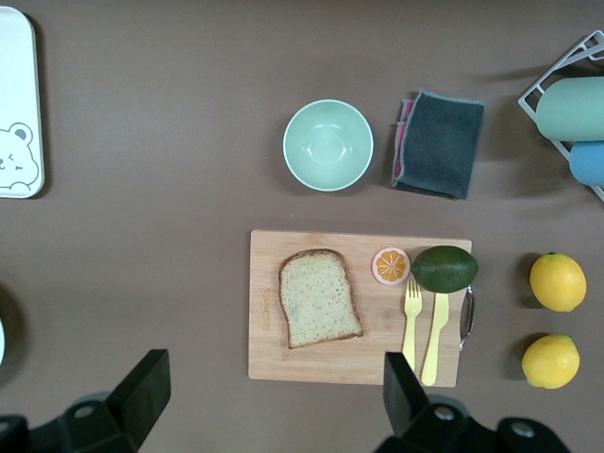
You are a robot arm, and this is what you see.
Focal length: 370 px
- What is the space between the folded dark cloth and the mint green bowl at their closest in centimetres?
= 3.8
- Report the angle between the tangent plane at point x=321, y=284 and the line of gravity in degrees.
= 89
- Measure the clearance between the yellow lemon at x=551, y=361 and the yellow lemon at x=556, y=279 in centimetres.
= 4.6
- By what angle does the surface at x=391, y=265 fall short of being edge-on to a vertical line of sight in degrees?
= 89
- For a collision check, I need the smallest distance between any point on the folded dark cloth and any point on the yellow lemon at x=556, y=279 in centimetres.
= 14.1
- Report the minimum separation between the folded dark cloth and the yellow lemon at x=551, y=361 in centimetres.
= 24.4
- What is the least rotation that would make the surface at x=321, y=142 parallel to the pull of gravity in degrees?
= 81
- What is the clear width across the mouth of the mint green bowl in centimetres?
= 10.8
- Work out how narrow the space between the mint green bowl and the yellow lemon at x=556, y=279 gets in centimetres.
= 28.7
